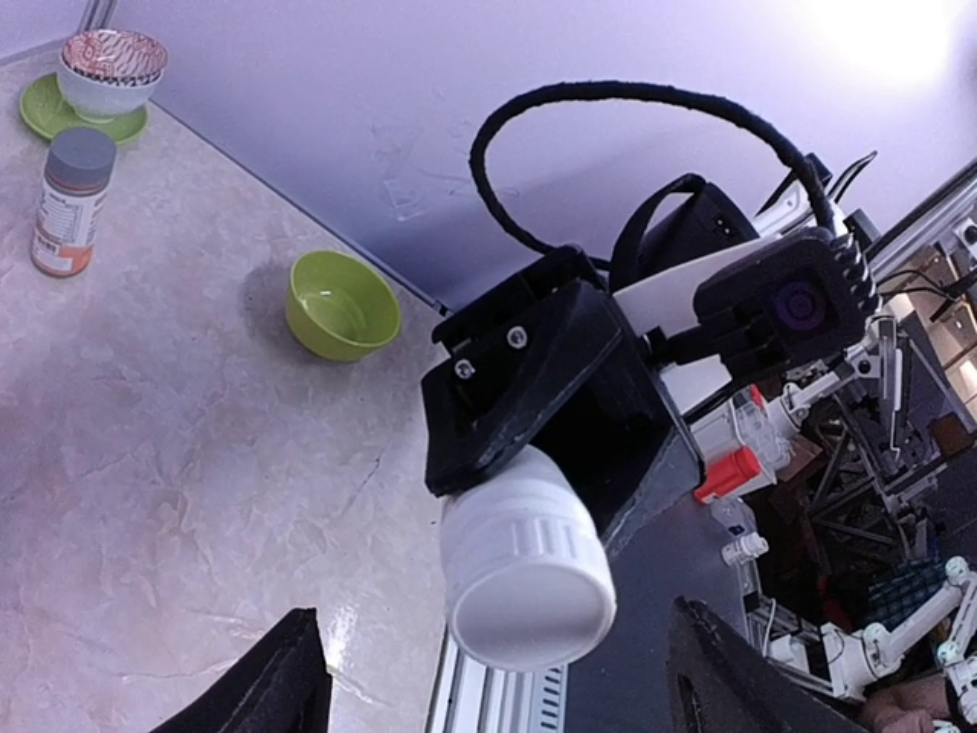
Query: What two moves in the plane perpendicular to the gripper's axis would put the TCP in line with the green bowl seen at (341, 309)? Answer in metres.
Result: 0.143 m left; 0.085 m down
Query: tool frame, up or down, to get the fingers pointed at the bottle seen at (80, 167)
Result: Up
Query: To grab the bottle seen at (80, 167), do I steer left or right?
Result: Left
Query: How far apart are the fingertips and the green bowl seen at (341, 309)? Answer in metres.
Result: 0.448 m
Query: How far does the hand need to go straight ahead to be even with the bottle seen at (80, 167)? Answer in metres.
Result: 0.232 m
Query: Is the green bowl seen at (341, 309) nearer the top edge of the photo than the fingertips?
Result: Yes
